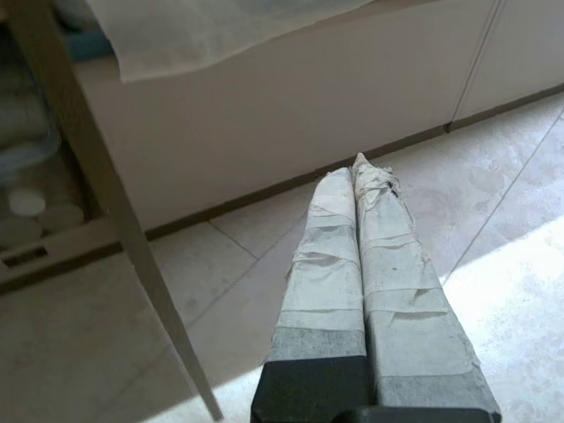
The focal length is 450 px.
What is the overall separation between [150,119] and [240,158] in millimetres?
225

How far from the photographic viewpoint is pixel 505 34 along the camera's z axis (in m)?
1.021

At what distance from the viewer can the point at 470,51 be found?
3.303ft

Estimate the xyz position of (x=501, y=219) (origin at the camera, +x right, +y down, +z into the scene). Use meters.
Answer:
(0.542, 0.021, 1.072)

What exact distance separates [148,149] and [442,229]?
679 millimetres

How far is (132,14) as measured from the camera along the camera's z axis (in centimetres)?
67.0

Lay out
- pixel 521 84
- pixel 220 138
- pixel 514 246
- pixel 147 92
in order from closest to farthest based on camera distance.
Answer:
pixel 147 92 < pixel 220 138 < pixel 514 246 < pixel 521 84

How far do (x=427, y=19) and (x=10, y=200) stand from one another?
0.845 metres

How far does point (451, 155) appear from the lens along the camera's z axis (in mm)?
1198

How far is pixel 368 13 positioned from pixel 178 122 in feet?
1.297

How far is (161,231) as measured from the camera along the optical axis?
1015 mm

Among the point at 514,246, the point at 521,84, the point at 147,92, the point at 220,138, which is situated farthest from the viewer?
the point at 521,84

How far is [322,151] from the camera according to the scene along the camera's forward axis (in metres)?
1.040

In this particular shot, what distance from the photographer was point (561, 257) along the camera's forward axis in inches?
39.62

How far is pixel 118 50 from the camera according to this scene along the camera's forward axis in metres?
0.689

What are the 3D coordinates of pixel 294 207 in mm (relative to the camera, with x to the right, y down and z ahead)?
(33, -10, 1073)

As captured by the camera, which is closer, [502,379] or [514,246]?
[502,379]

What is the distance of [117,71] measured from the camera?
693 mm

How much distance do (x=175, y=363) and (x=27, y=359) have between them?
272 mm

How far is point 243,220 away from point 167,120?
1.123 ft

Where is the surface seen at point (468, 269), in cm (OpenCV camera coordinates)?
(42.0, 13.1, 98.5)

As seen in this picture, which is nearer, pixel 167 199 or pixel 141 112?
pixel 141 112
